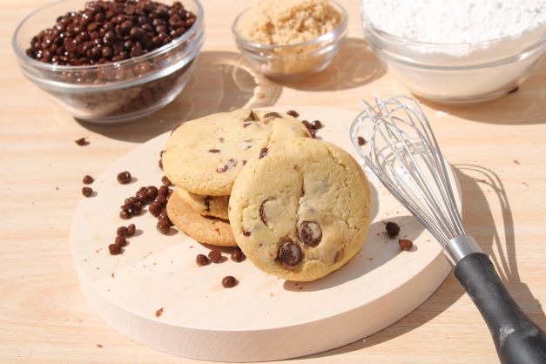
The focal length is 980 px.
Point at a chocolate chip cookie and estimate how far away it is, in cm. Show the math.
Location: (223, 147)
Endpoints: (165, 171), (294, 117)
Span in the image = √((294 - 165)² + (171 - 117)²) = 140 px
Real span ≈ 7.3 cm
Distance = focal length × real span / span in the image = 980 × 7.3 / 140 = 51.1 cm
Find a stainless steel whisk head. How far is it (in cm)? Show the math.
Location: (409, 162)
Endpoints: (364, 101), (453, 237)
Span in the image = √((453 - 364)² + (237 - 101)²) = 163 px
Real span ≈ 8.7 cm
Distance = focal length × real span / span in the image = 980 × 8.7 / 163 = 52.3 cm
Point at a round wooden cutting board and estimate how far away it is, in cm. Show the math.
Location: (259, 299)
Endpoints: (76, 266), (439, 284)
Span in the image = √((439 - 76)² + (284 - 266)²) = 363 px
Real span ≈ 17.6 cm
Distance = focal length × real span / span in the image = 980 × 17.6 / 363 = 47.5 cm
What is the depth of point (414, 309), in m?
0.478
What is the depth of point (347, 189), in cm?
47.4
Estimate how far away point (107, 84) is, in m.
0.616
